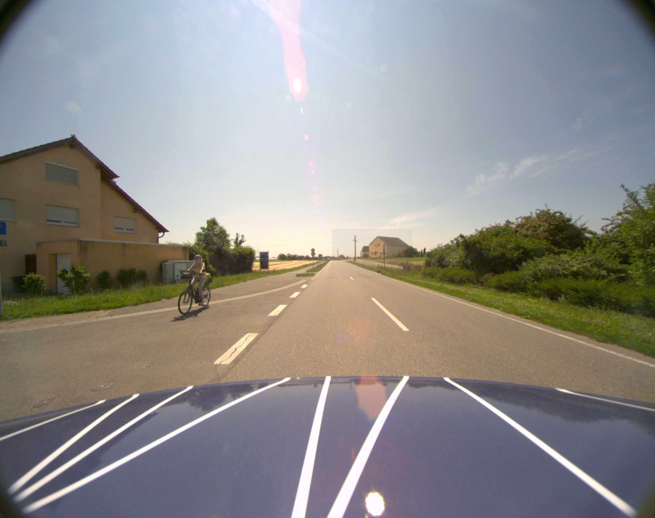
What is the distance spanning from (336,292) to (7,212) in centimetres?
1912

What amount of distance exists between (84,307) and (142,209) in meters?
14.8

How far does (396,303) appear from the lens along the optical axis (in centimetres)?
836

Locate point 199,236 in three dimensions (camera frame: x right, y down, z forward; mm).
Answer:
(-12604, -2481, 22474)

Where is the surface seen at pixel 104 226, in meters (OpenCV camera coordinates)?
(-17.22, -2.71, 17.66)

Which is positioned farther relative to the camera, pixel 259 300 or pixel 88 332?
pixel 259 300

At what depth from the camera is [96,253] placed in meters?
11.1

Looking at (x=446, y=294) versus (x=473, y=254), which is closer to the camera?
(x=446, y=294)

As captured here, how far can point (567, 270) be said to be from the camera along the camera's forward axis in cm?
739

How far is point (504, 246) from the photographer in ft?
36.3

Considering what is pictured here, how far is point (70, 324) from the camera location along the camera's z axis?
6.81 metres

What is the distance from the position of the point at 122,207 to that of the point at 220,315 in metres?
18.6

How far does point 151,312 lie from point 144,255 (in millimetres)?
7244

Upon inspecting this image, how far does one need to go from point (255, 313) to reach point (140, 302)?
518 cm

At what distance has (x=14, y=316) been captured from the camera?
744 cm

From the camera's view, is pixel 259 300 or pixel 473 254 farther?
pixel 473 254

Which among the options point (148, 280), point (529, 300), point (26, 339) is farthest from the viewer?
point (148, 280)

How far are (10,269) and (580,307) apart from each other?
26.0 meters

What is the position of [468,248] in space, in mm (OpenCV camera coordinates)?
(7349, -668, 12134)

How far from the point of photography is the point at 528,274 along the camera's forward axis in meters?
8.36

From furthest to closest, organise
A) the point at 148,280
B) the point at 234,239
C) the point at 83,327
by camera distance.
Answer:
the point at 234,239
the point at 148,280
the point at 83,327

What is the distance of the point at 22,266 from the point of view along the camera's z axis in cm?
1343

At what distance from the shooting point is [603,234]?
1255 cm
